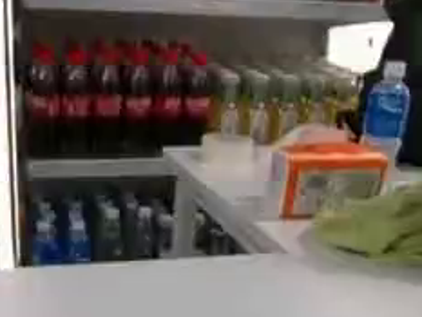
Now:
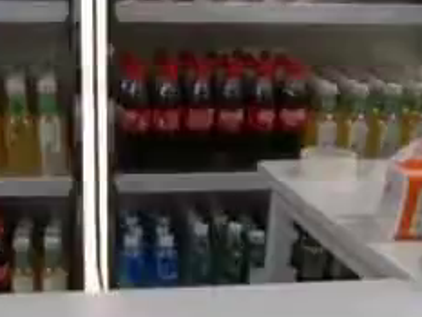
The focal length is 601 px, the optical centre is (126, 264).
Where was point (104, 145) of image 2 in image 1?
[13, 131]
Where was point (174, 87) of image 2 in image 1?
[83, 75]
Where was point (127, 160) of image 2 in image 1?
[37, 146]
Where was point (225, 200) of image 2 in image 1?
[132, 185]
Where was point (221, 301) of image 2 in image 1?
[113, 276]
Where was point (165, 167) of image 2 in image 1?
[75, 153]
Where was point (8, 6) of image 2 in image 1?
out of view
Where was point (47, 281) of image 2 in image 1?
out of view
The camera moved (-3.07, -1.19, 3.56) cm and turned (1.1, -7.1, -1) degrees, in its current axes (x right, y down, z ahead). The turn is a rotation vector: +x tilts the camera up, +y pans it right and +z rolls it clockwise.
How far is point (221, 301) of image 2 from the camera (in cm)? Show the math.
Match in image 1: (113, 276)
Lens distortion: small
With the camera's turn undone = (113, 276) rotated by (-1.1, 7.1, 1) degrees = (187, 288)
Disparity in x = 187 - 221 = -34 px
Pixels from centre = 187 - 126 = 61 px
Depth = (focal length * move right - pixels from centre * move ahead) / disparity = (601 * (-3.07) - 61 * 3.56) / (-34) = (-1845.07 - 217.16) / (-34) = -2062.23 / (-34) = 60.7 cm
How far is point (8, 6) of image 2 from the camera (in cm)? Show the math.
Match in image 1: out of view, so can't triangulate
Estimated depth ≈ 120.2 cm
